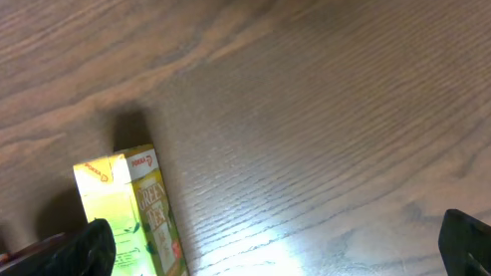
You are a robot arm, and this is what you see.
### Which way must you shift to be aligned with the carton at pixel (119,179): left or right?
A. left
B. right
A

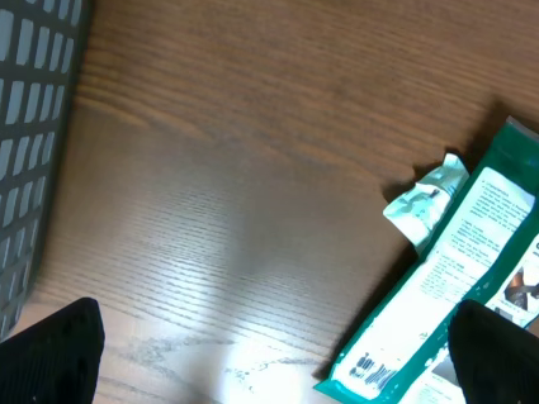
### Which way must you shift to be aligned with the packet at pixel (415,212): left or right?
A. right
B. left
A

